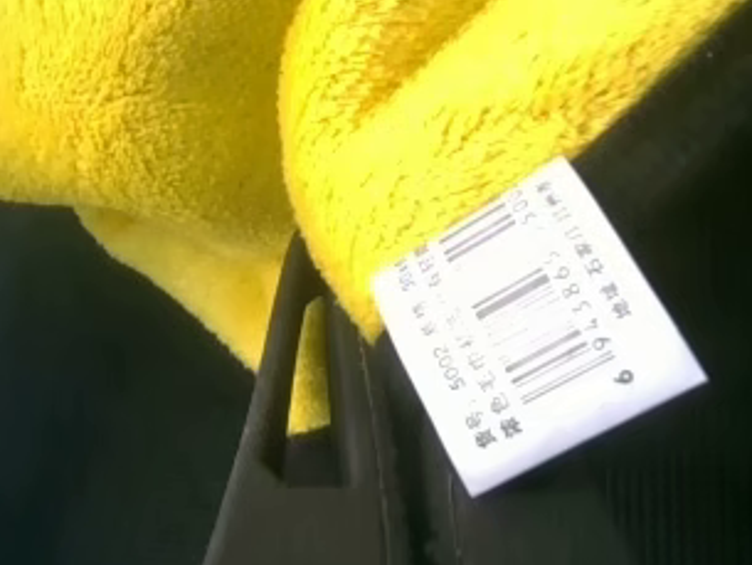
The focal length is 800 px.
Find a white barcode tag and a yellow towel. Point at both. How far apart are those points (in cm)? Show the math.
White barcode tag: at (541, 349), depth ≈ 7.6 cm
Yellow towel: at (277, 25), depth ≈ 11.7 cm
Offset across the image ≈ 5.1 cm
Depth offset = 11.7 − 7.6 = 4.1 cm
Distance = √(offset across the image² + depth offset²) = √(5.1² + 4.1²) = 6.5 cm
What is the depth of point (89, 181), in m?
0.132
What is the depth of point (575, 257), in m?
0.077
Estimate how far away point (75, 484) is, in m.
0.193
